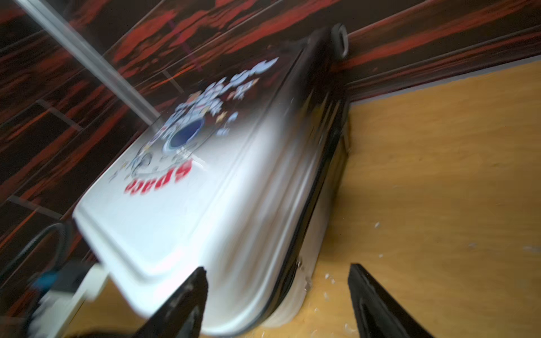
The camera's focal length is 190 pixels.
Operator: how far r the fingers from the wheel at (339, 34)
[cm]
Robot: 33.9
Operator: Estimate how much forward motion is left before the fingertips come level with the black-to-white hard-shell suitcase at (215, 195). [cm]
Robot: 6.7
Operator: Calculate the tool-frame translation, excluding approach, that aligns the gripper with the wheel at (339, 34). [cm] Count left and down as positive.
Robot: (-10.5, -13.0)
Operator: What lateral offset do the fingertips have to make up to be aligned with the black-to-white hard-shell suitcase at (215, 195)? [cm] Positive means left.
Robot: +4.6
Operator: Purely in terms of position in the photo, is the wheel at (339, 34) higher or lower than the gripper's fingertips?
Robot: higher
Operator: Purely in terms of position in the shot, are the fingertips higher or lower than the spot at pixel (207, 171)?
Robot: lower
